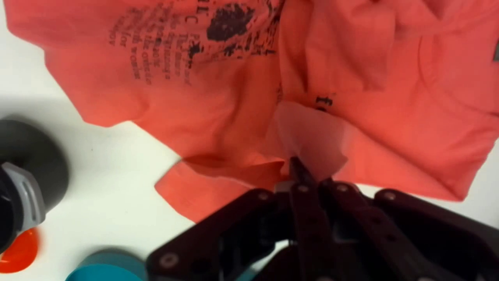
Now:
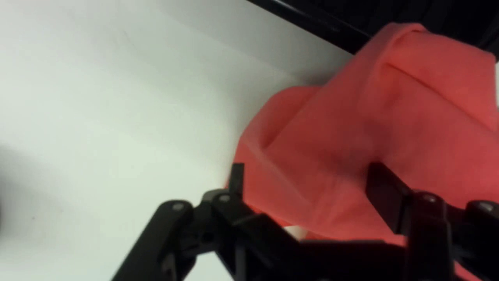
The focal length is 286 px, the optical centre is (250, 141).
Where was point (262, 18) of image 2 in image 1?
out of view
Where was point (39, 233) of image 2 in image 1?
[104, 161]
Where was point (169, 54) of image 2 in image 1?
out of view
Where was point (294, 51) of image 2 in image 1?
out of view
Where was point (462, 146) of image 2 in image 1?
out of view
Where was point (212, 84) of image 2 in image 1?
out of view
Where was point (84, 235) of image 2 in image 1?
[136, 150]
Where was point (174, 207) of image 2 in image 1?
on the gripper
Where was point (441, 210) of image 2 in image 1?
on the gripper
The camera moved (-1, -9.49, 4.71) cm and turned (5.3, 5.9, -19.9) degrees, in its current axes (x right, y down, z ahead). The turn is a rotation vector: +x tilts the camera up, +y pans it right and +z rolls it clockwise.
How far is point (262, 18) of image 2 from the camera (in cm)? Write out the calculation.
Same point in image 1: out of view, so can't triangulate
Estimated depth ≈ 20.8 cm
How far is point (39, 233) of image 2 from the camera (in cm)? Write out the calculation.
Same point in image 1: (104, 161)
Lens distortion: small
Without the rotation = (104, 161) rotated by (-5.3, -5.9, 19.9) degrees = (62, 130)
Shift in y = 130 − 233 = -103 px
Pixels from centre = 130 − 141 = -11 px
Depth = (focal length × move down − pixels from centre × move ahead) / shift = (286 × (-9.49) − (-11) × 4.71) / (-103) = (-2714.14 − (-51.81)) / (-103) = -2662.33 / (-103) = 25.8 cm
